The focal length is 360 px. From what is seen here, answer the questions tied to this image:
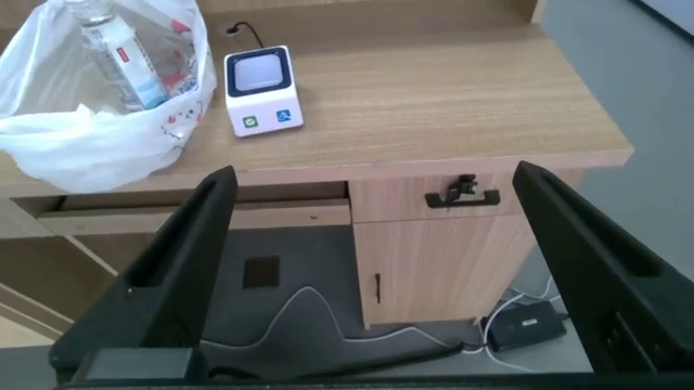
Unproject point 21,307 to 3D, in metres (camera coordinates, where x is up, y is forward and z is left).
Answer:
(-0.269, 0.831, 0.767)

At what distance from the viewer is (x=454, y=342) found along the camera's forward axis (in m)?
1.062

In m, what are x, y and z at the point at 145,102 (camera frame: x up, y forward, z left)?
(0.115, 0.444, 0.252)

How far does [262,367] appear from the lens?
39.30 inches

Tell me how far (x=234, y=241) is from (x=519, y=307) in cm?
95.9

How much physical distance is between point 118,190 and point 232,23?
37.4 cm

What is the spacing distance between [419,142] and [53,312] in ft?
3.349

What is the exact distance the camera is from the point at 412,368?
102.3cm

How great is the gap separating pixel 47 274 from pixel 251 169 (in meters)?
0.800

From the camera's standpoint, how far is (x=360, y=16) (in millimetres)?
632

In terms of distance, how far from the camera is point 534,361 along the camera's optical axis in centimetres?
103.1

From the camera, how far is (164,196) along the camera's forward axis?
504 mm

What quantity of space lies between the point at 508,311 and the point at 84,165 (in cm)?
112.6

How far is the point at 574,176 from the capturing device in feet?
1.600

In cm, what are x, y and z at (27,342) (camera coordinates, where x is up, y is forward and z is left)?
(-38.7, 90.9, 82.3)

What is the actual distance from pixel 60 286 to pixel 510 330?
1.251 metres

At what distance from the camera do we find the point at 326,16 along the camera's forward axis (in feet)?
2.094

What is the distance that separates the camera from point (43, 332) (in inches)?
35.93
